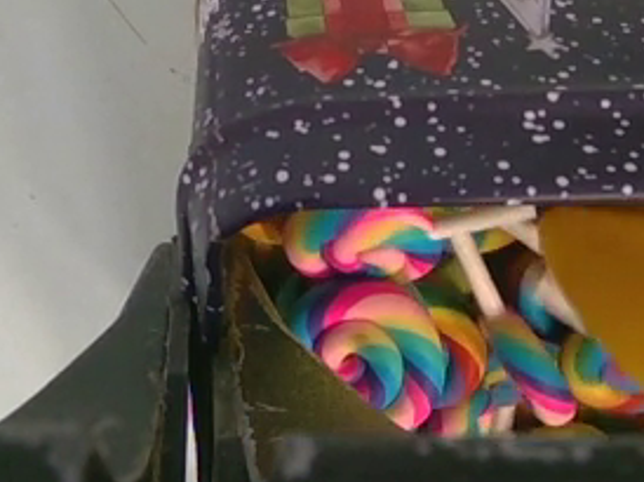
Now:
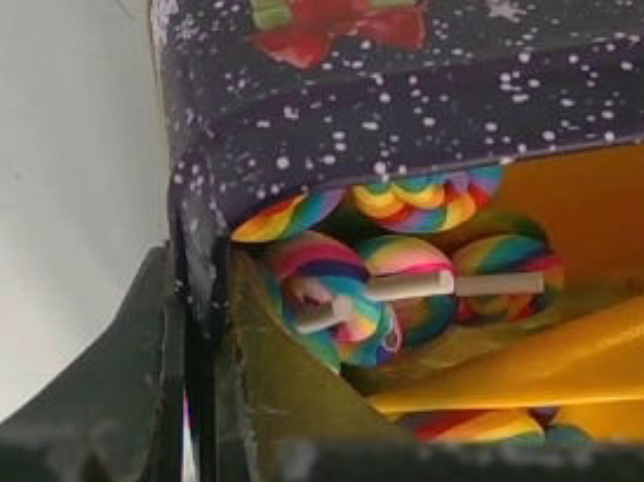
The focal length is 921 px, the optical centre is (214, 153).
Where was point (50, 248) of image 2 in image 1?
[61, 267]
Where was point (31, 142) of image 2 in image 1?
[44, 164]
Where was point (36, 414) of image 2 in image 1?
on the gripper
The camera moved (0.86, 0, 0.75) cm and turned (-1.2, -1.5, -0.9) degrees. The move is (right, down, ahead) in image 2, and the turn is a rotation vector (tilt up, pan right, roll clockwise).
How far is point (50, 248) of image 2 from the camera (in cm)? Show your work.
In image 1: (61, 267)
Lens distortion: small
Without the rotation = (61, 267) rotated by (1.2, 1.5, 0.9) degrees = (84, 245)
Parallax in x = 84 - 50 = 34 px
Pixels from centre = 84 - 214 = -130 px
Depth = (focal length × move right - pixels from centre × move ahead) / parallax = (921 × 0.86 - (-130) × 0.75) / 34 = (792.06 - (-97.5)) / 34 = 889.56 / 34 = 26.2 cm
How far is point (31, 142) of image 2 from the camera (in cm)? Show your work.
In image 1: (44, 164)
Lens distortion: small
Without the rotation = (44, 164) rotated by (1.2, 1.5, 0.9) degrees = (69, 142)
Parallax in x = 69 - 31 = 38 px
Pixels from centre = 69 - 214 = -145 px
Depth = (focal length × move right - pixels from centre × move ahead) / parallax = (921 × 0.86 - (-145) × 0.75) / 38 = (792.06 - (-108.75)) / 38 = 900.81 / 38 = 23.7 cm
